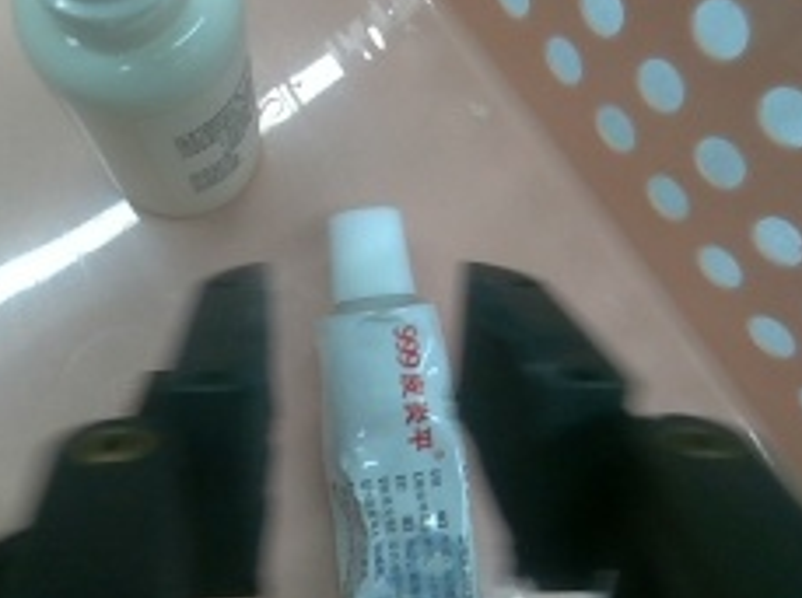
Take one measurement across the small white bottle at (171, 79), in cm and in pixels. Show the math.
Physical span ≈ 2.7 cm
Edge pixels: (55, 93), (249, 70)
Span in the image = √((249 - 55)² + (93 - 70)²) = 195 px
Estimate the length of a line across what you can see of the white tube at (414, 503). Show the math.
Physical span ≈ 2.2 cm
Edge pixels: (336, 510), (468, 499)
Span in the image = √((468 - 336)² + (510 - 499)²) = 132 px
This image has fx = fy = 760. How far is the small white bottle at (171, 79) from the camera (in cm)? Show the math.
Distance from the camera = focal length · physical span / span in the image = 760 · 2.7 / 195 = 10.5 cm
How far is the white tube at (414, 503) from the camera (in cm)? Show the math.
Distance from the camera = focal length · physical span / span in the image = 760 · 2.2 / 132 = 12.7 cm
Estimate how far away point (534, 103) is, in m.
0.147
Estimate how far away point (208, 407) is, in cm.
8.4
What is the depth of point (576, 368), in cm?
8.6
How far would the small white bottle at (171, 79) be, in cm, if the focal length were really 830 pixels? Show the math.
Distance from the camera = focal length · physical span / span in the image = 830 · 2.7 / 195 = 11.5 cm
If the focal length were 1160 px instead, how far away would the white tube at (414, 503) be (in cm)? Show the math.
Distance from the camera = focal length · physical span / span in the image = 1160 · 2.2 / 132 = 19.3 cm
